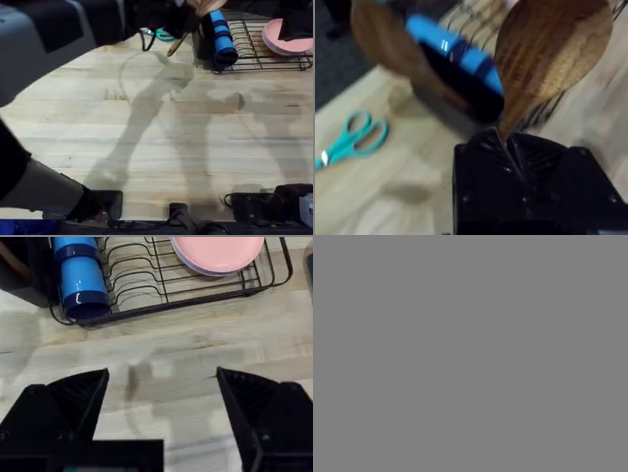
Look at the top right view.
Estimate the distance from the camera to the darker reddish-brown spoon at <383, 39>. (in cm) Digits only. 23.9
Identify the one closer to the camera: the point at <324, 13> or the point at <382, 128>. point at <382, 128>
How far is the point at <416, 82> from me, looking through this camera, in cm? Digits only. 27.0
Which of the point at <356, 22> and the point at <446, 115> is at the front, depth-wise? point at <356, 22>
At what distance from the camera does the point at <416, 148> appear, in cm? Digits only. 39.7
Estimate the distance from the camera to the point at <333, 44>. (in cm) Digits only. 149.8
